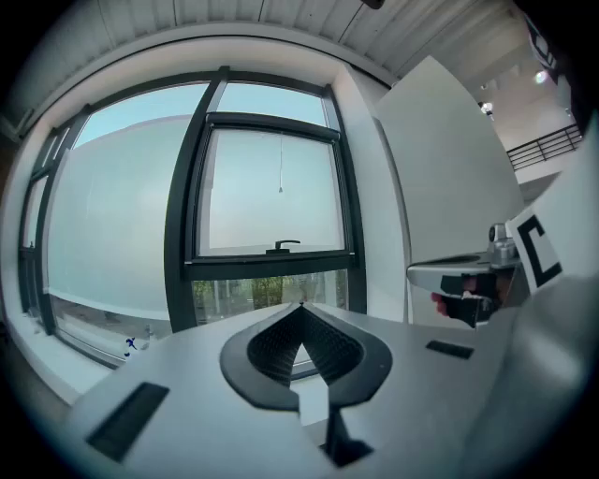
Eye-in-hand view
Comparing the spot at pixel 398,231 and the spot at pixel 221,154, the more distant object is the spot at pixel 221,154.
Comparing the spot at pixel 217,240 and the spot at pixel 314,287, the more distant object is the spot at pixel 314,287.
The camera is separated from the spot at pixel 179,166 by twenty inches.
Of the two, the spot at pixel 178,320 and the spot at pixel 288,111, the one nearest the camera is the spot at pixel 178,320.
The direct distance between the spot at pixel 221,154 and the spot at pixel 178,320 works out to thirty-four inches.
The vector from the spot at pixel 398,231 to the spot at pixel 217,240 has a length of thirty-three inches.
The estimated distance from the spot at pixel 314,287 to the spot at pixel 179,166 is thirty-seven inches.
